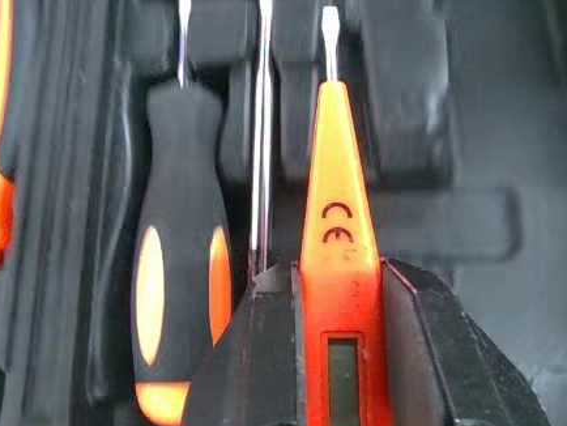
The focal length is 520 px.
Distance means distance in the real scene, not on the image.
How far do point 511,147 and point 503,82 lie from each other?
0.057 ft

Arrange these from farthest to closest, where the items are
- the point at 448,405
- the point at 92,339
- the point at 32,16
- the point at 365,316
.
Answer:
the point at 32,16, the point at 92,339, the point at 365,316, the point at 448,405

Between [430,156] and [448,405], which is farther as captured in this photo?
[430,156]

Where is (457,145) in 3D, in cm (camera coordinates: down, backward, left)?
(-1.7, -13.0, -4.4)

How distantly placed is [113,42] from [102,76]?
11mm

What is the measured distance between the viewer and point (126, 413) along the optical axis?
115 mm

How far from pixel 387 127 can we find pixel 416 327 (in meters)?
0.06

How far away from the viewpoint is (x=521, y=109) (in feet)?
0.42

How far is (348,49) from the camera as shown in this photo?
13.0cm

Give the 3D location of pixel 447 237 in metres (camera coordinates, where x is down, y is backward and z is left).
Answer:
(0.006, -0.124, -0.040)

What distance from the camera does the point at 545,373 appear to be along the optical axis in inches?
4.39

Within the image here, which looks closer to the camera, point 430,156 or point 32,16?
point 430,156

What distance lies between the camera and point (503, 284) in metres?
0.12

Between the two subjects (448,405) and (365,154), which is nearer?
(448,405)

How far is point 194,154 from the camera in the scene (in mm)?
129

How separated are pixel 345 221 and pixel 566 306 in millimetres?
61

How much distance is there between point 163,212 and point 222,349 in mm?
59

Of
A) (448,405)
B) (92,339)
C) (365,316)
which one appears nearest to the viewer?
(448,405)

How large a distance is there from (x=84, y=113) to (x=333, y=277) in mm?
79

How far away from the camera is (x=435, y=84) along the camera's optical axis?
0.395 feet

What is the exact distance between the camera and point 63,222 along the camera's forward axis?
0.12 m

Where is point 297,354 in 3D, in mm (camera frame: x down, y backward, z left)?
(19, -67, -2)

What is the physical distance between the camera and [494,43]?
13.5 cm
